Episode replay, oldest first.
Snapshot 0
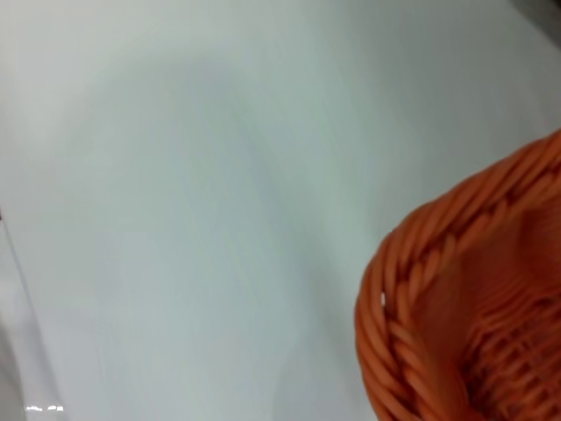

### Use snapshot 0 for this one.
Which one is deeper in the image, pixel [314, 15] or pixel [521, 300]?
pixel [314, 15]

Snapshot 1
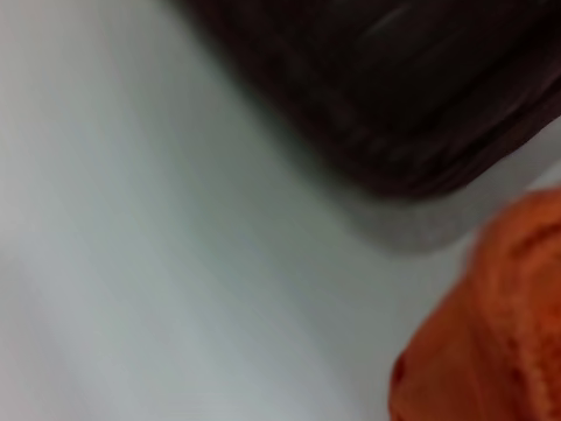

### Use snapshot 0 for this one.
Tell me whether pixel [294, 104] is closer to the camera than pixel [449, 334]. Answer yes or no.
No

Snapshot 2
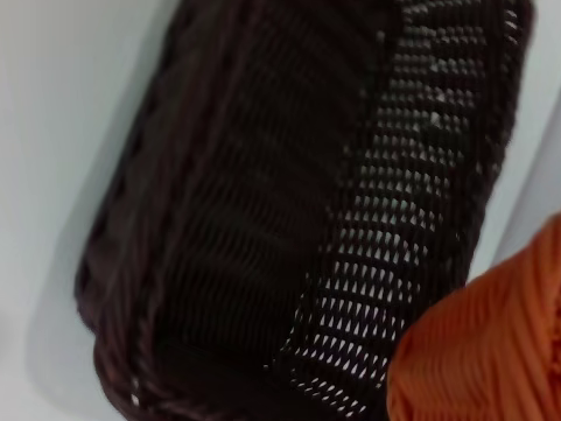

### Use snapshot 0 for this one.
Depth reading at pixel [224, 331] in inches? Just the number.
10.4

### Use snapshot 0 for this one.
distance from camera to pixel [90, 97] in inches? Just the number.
11.4

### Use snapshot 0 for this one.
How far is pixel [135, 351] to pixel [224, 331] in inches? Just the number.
1.3

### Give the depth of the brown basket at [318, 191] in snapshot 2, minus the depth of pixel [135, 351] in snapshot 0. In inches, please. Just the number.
6.4

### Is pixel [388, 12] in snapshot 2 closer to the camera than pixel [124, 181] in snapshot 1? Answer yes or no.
No

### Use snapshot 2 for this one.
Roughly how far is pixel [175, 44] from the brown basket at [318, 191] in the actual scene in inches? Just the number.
5.5

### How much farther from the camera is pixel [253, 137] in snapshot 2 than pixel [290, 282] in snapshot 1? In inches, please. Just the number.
3.6

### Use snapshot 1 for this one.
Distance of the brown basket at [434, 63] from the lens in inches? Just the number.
12.8

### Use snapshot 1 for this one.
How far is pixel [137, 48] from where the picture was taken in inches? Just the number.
12.4

